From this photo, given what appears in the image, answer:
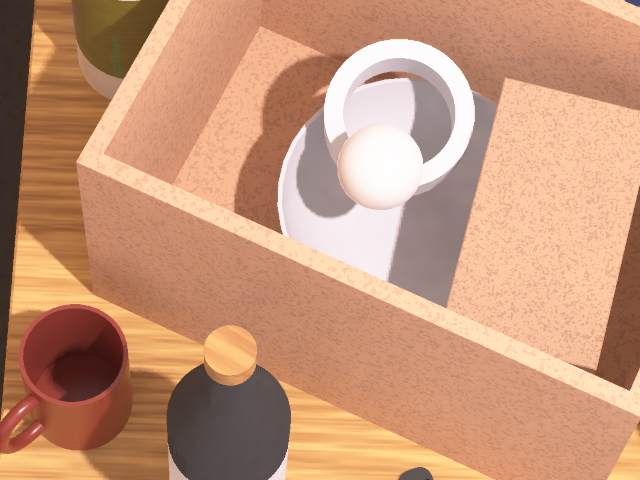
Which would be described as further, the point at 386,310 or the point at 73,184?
the point at 73,184

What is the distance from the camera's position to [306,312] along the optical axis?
1.42 m

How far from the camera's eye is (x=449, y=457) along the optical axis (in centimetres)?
153.9

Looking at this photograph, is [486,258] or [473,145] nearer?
[486,258]

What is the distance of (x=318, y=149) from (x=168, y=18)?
0.608 ft

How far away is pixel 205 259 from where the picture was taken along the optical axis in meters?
1.42

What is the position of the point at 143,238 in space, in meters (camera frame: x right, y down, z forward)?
(-0.115, -0.001, 1.438)

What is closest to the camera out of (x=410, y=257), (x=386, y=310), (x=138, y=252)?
(x=386, y=310)

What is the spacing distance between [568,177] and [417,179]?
0.322 feet

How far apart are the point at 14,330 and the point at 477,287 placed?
0.35m

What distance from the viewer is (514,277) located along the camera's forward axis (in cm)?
141.9

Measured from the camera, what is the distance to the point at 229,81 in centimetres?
164.6

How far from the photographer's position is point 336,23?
5.285 ft

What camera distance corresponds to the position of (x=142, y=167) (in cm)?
149.7

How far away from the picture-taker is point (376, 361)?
1442mm

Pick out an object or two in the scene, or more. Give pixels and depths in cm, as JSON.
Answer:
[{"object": "bottle", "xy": [228, 415], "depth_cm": 129.8}]

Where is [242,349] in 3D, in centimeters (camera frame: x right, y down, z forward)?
(-4.4, 6.2, 124.6)

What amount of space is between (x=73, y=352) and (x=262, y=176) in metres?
0.19
